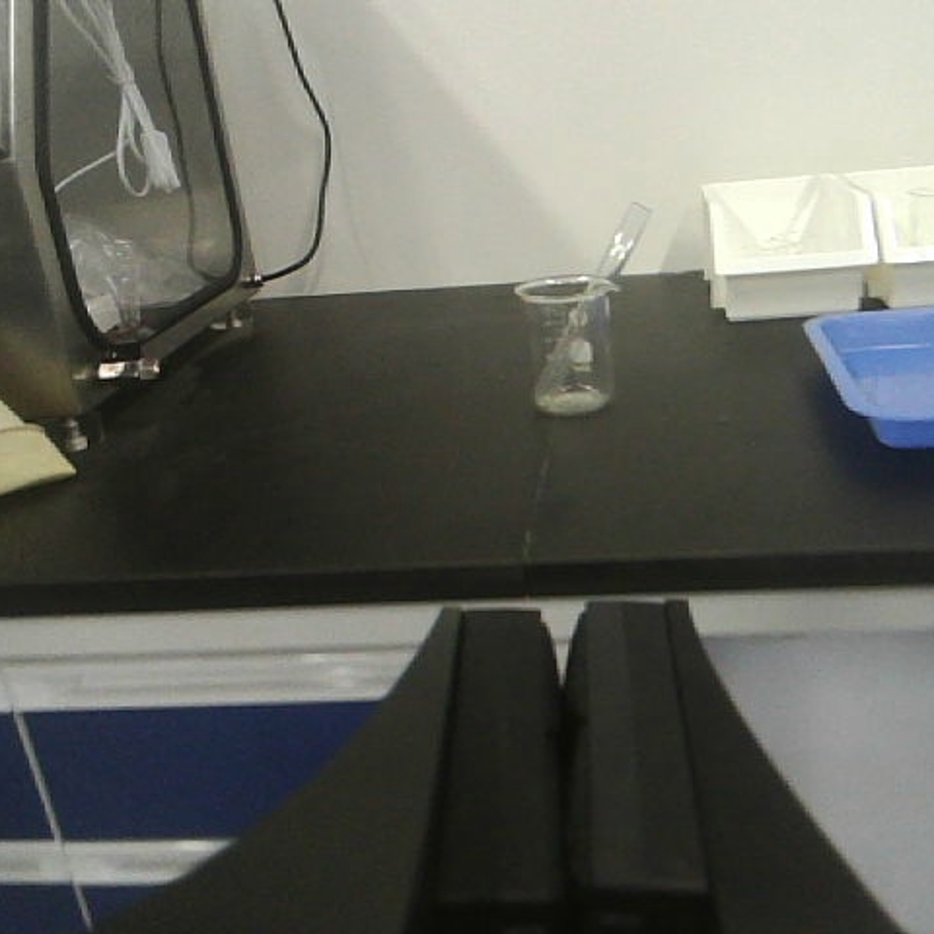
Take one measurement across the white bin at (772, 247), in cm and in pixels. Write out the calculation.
Actual size ≈ 15.5 cm
Edge pixels: (711, 252), (874, 241)
Size in the image = √((874 - 711)² + (252 - 241)²) = 163 px
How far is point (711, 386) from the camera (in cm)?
79.5
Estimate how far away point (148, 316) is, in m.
0.90
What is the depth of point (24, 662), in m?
0.62
